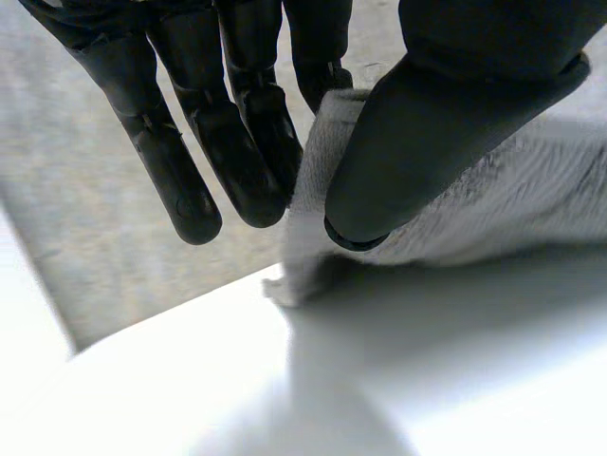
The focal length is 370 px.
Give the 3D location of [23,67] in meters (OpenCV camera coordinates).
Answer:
(-0.366, -0.212, 0.480)

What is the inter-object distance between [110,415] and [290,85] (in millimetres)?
474

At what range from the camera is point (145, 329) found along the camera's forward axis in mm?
494

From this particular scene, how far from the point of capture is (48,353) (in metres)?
0.45

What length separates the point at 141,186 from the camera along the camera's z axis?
524 millimetres

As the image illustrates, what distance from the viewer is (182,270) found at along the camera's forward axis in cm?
54.7

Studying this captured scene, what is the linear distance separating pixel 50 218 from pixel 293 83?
15.48 inches

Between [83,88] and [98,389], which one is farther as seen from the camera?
[83,88]

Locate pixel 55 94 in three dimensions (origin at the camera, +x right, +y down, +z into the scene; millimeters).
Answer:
(-331, -182, 491)

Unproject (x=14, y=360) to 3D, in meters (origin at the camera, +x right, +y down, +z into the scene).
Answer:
(-0.305, 0.136, 0.389)

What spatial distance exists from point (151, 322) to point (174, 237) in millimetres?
123

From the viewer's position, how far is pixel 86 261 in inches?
20.31

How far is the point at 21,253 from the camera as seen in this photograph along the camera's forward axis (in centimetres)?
47.9

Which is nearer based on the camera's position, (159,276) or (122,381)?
(122,381)

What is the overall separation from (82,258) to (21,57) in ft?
0.89

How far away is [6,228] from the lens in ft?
1.54

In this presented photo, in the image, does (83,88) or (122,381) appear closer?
(122,381)

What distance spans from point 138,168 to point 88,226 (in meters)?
0.11

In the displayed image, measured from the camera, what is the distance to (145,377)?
13.42 inches

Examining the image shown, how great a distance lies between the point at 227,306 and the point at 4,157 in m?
0.35

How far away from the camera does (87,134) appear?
19.80 inches
